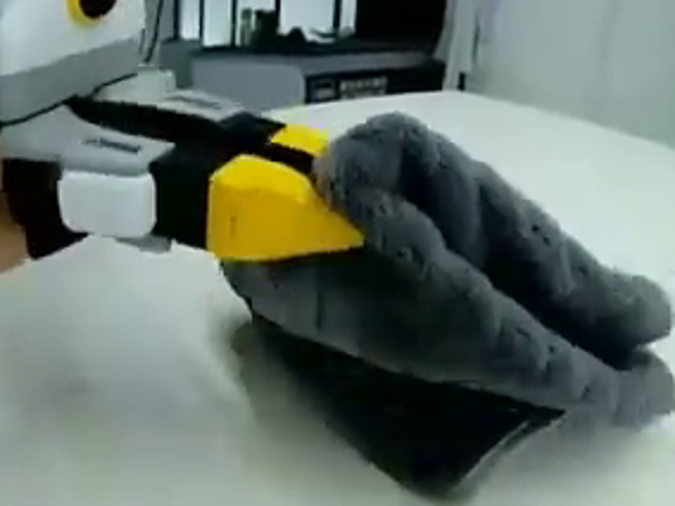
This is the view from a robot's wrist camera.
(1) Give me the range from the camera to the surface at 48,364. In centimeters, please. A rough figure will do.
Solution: 25cm
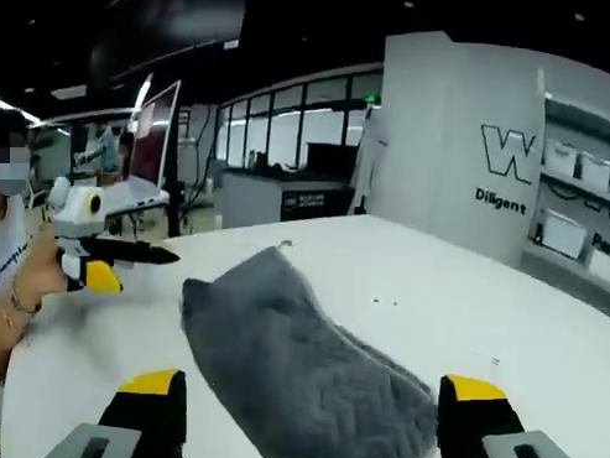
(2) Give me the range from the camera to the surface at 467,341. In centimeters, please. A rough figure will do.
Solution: 32cm
